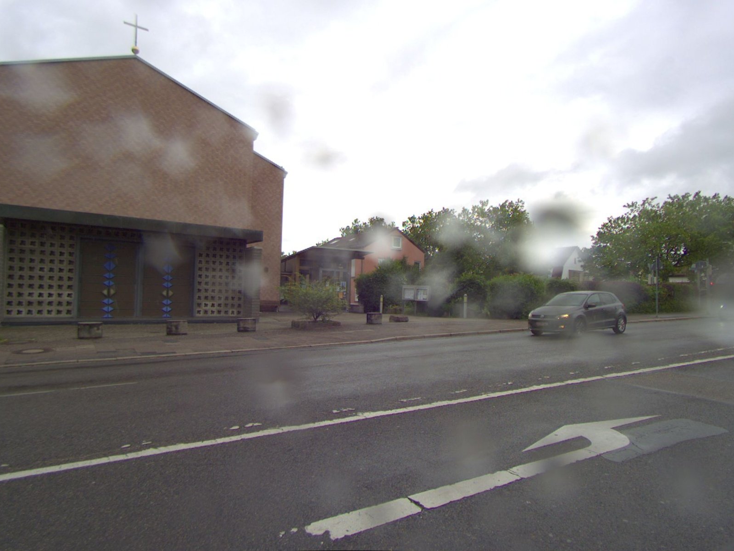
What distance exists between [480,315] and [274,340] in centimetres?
1216

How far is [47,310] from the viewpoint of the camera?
16326mm

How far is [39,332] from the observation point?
12.0m

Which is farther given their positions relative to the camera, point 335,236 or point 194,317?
point 335,236

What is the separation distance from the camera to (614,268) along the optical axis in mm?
52680

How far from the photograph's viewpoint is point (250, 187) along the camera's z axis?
27.4 metres

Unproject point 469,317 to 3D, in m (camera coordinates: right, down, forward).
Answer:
(4.47, 1.76, 20.00)

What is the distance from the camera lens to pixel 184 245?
63.4 feet

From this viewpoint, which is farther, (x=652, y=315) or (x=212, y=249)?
(x=652, y=315)

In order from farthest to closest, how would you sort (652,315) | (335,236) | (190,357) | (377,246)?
(335,236) > (377,246) > (652,315) > (190,357)

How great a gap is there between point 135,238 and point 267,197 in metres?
10.9

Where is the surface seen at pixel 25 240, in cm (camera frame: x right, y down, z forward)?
(-1246, -121, 1597)

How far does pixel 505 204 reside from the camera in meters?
68.1

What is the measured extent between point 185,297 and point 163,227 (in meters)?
3.26

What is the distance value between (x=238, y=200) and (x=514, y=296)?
15.0m

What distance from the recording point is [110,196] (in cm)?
2075

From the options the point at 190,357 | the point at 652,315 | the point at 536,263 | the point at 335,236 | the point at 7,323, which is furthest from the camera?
the point at 335,236

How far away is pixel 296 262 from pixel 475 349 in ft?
66.6

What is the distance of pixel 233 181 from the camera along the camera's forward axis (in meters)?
24.2

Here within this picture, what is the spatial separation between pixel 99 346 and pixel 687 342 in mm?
14281

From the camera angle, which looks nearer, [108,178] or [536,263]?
[108,178]

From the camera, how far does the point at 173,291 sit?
62.4 feet

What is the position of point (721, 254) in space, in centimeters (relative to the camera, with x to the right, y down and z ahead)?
(3801, -212, 5012)
